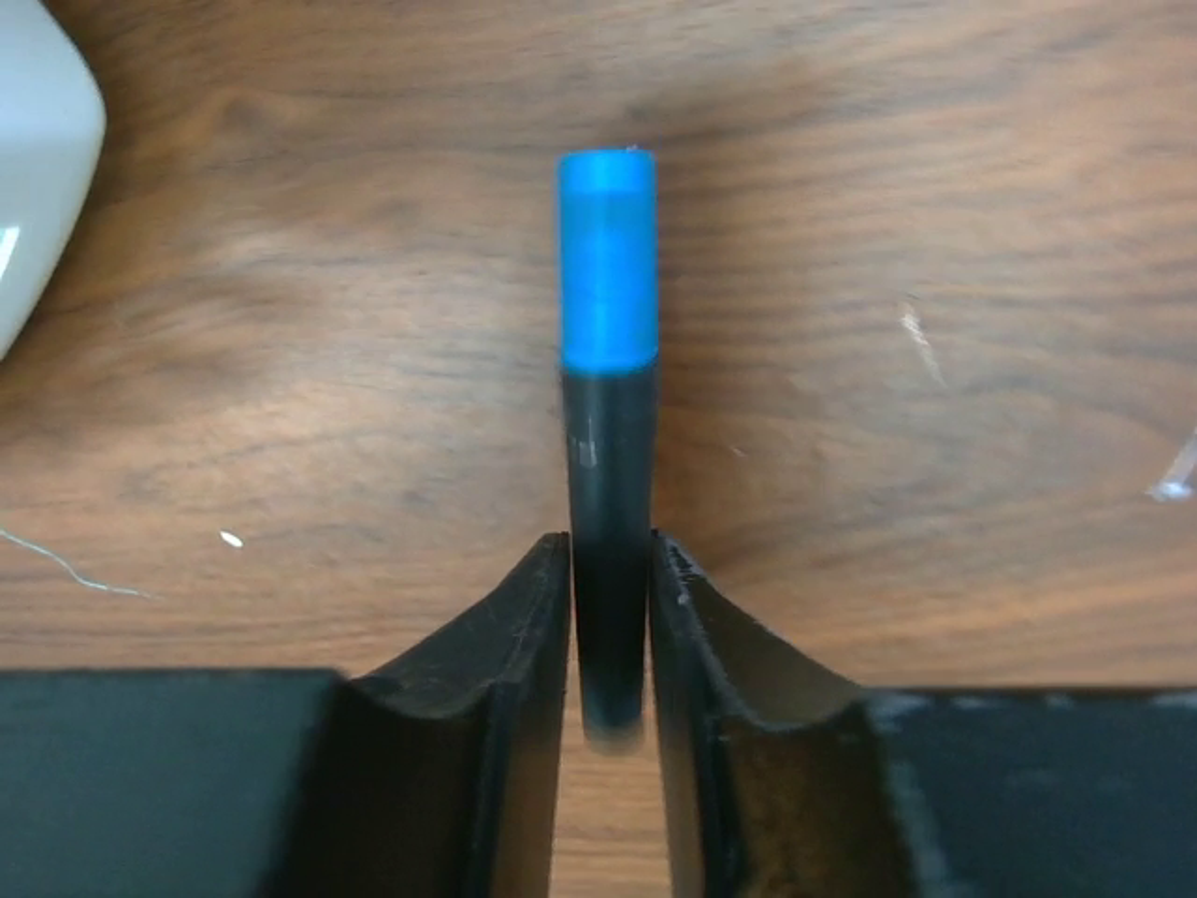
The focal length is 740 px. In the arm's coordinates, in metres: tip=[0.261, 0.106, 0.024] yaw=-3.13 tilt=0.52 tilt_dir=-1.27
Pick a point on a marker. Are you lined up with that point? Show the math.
Marker: pixel (605, 186)
Going straight down, the gripper lands at: (606, 548)
Gap right in the image ≈ 0.006 m
Gap up in the image ≈ 0.070 m
Image right, in the arm's axes = (cos(yaw), sin(yaw)) = (cos(-3.13), sin(-3.13)) = (-1.000, -0.012)
Image up, in the arm's axes = (-sin(yaw), cos(yaw)) = (0.012, -1.000)
Move = gap right × image right + gap up × image up = 0.006 × (-1.000, -0.012) + 0.070 × (0.012, -1.000) = (-0.005, -0.070) m
Target = tip + move = (0.261, 0.106) + (-0.005, -0.070) = (0.256, 0.036) m
Length of the move = √((-0.005)² + (-0.070)²) = 0.070 m
Lined up (within 0.02 m)? 0.070 ≥ 0.02, so no
